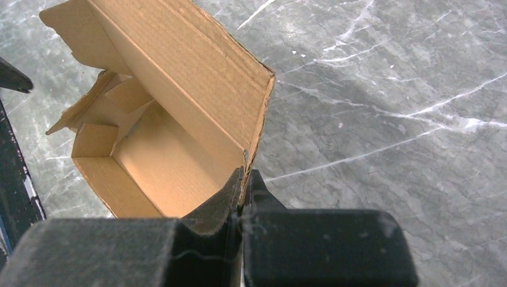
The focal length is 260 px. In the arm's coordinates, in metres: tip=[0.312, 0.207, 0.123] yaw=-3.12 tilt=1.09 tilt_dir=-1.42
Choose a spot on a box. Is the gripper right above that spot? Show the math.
Box: pixel (143, 176)
Going straight down, the gripper lands at: (282, 183)
Error right in the picture ≈ -0.158 m
Error up in the picture ≈ 0.010 m
Picture right, in the arm's axes = (cos(yaw), sin(yaw)) = (cos(-3.12), sin(-3.12)) = (-1.000, -0.022)
Picture up, in the arm's axes = (-sin(yaw), cos(yaw)) = (0.022, -1.000)
Move = error right × picture right + error up × picture up = -0.158 × (-1.000, -0.022) + 0.010 × (0.022, -1.000) = (0.158, -0.007) m
New position = tip + move = (0.312, 0.207) + (0.158, -0.007) = (0.470, 0.200) m
Length of the move = √(0.158² + (-0.007)²) = 0.158 m
Lined up (within 0.02 m)? 0.158 ≥ 0.02, so no
